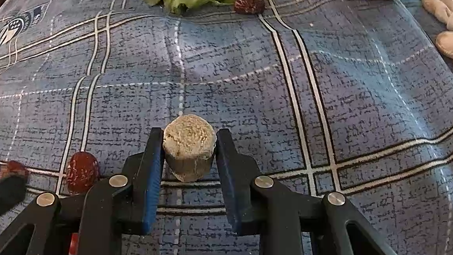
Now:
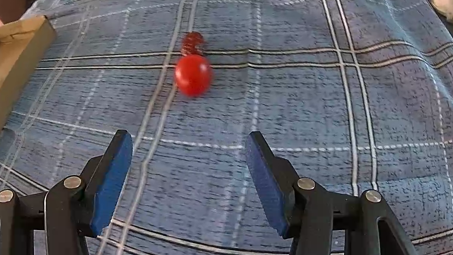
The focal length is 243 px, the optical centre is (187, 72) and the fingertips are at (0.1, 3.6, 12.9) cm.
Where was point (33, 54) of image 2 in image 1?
out of view
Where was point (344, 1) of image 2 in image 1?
[322, 75]
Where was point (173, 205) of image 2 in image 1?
out of view
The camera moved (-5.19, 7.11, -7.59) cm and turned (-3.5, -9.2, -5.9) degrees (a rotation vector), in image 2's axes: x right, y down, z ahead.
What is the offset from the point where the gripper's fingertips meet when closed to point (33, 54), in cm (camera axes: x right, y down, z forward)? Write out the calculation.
Same point in image 1: out of view, so can't triangulate
Depth by eye ≈ 28.1 cm
Right of the camera ≈ -20.9 cm
Down from the camera ≈ -2.3 cm
From the fingertips = (right, down, depth) - fingertips = (-20.9, -2.3, 28.1) - (0.1, 3.6, 12.9) = (-21.0, -5.9, 15.2) cm
Between the fingers? no
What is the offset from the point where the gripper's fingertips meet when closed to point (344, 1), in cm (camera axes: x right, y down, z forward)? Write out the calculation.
Same point in image 1: (322, 75)
Lens distortion: too large to triangulate
Depth by eye ≈ 18.8 cm
Right of the camera ≈ 15.0 cm
Down from the camera ≈ -6.7 cm
From the fingertips = (right, down, depth) - fingertips = (15.0, -6.7, 18.8) - (0.1, 3.6, 12.9) = (14.9, -10.3, 5.9) cm
Between the fingers? no
